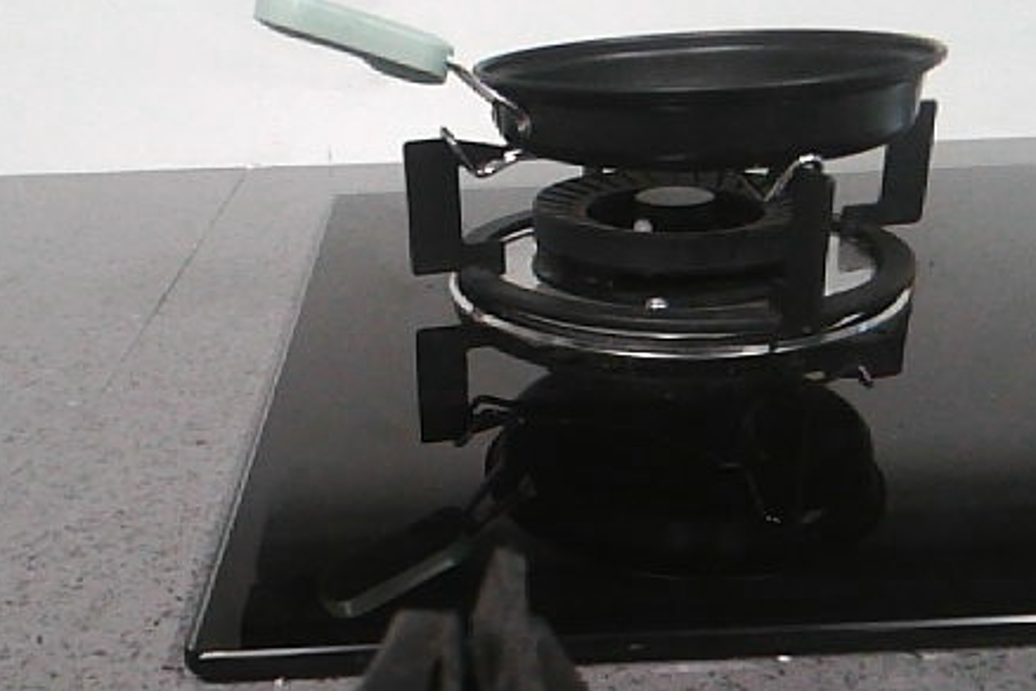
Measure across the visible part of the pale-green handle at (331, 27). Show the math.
Physical size ~ 6.4 cm
Opposite edges: (255, 2), (448, 66)
Apparent size = sqrt((448 - 255)**2 + (66 - 2)**2) = 203 px
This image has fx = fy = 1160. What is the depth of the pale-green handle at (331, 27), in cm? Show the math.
Depth = focal length * physical size / apparent size = 1160 * 6.4 / 203 = 36.6 cm
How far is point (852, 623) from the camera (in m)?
0.251
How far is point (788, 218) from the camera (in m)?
0.408
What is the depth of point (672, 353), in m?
0.378
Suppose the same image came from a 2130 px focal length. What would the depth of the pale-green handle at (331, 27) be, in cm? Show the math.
Depth = focal length * physical size / apparent size = 2130 * 6.4 / 203 = 67.2 cm
